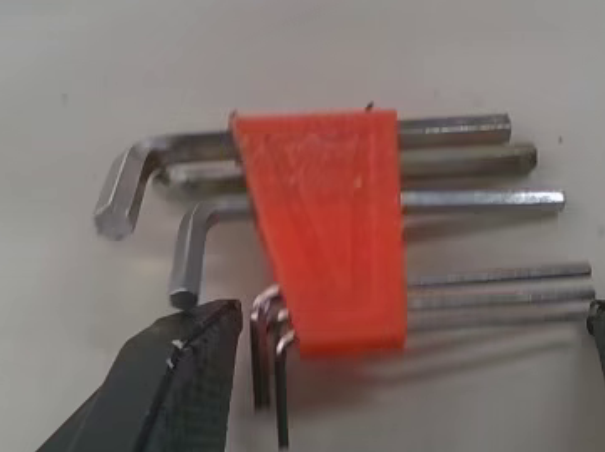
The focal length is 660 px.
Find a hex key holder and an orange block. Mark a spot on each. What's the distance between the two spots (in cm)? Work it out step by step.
Hex key holder: at (116, 210), depth ≈ 10.2 cm
Orange block: at (322, 171), depth ≈ 10.0 cm
Difference in the image plane ≈ 3.3 cm
Depth difference = 10.2 − 10.0 = 0.2 cm
Straight-line distance = √(difference in the image plane² + depth difference²) = √(3.3² + 0.2²) = 3.3 cm
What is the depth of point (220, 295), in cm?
10.9
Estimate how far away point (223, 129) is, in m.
0.119
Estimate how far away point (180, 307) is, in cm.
10.2
